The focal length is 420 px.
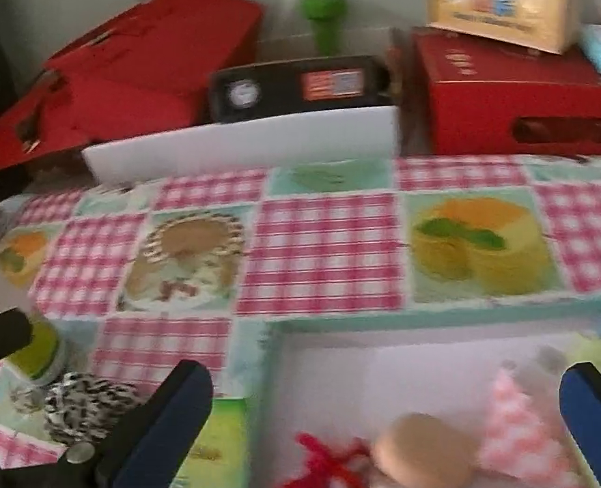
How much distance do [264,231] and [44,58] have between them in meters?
0.768

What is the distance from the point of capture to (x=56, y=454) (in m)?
0.245

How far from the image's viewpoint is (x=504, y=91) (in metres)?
0.410

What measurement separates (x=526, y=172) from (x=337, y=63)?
0.223 meters

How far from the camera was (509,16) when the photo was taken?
17.35 inches

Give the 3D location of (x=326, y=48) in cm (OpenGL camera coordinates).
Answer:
(3.3, 32.0, -63.7)

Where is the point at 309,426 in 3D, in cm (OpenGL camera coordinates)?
(0.2, -10.7, -22.9)

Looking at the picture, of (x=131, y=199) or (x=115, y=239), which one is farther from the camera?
(x=131, y=199)

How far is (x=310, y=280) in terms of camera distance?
1.024 ft

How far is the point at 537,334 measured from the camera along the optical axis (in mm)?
231

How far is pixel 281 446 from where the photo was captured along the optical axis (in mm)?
224

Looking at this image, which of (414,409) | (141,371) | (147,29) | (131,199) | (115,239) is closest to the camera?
(414,409)

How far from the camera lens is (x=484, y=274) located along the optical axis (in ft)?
0.923

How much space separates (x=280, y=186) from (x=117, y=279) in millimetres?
176

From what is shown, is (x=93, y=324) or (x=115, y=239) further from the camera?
(x=115, y=239)

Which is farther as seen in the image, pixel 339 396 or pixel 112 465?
pixel 339 396

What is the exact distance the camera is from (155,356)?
29.3 cm

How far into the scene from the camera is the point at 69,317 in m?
0.341

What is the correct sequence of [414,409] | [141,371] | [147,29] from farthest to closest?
[147,29], [141,371], [414,409]

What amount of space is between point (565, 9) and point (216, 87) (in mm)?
430

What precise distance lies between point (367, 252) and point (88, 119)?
41.7 cm

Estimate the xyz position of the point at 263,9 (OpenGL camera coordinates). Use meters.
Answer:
(-0.073, 0.364, -0.585)

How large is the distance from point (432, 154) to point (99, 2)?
68.3 centimetres
